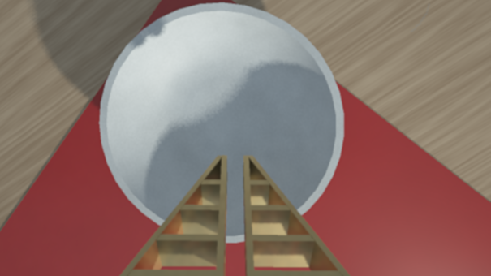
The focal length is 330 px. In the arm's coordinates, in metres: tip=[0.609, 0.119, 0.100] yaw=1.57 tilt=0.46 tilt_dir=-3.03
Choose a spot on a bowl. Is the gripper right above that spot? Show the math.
Bowl: at (220, 107)
Where the gripper would land: (240, 133)
Error right in the picture ≈ -0.010 m
Error up in the picture ≈ 0.012 m
Picture right, in the arm's axes = (cos(yaw), sin(yaw)) = (cos(1.57), sin(1.57)) = (0.001, 1.000)
Picture up, in the arm's axes = (-sin(yaw), cos(yaw)) = (-1.000, 0.001)
Move = error right · picture right + error up · picture up = -0.010 · (0.001, 1.000) + 0.012 · (-1.000, 0.001) = (-0.012, -0.010) m
New position = tip + move = (0.609, 0.119) + (-0.012, -0.010) = (0.597, 0.109) m
Distance to move = √((-0.012)² + (-0.010)²) = 0.016 m
Lined up (within 0.02 m)? 0.016 < 0.02, so yes
